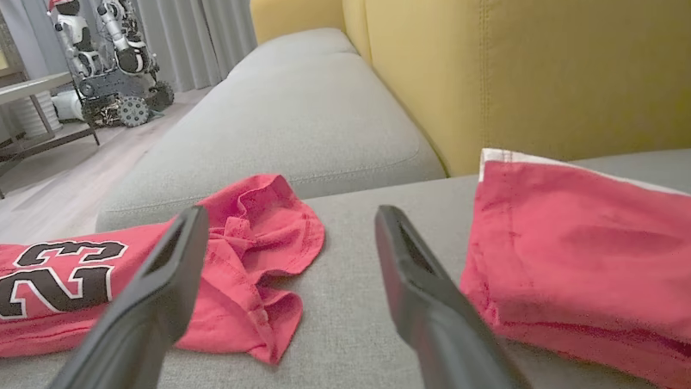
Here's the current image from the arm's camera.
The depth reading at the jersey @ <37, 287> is 268 mm.
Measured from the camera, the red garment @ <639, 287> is 195 mm away.
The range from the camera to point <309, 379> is 234 mm.
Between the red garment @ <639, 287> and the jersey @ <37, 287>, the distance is 344 mm.
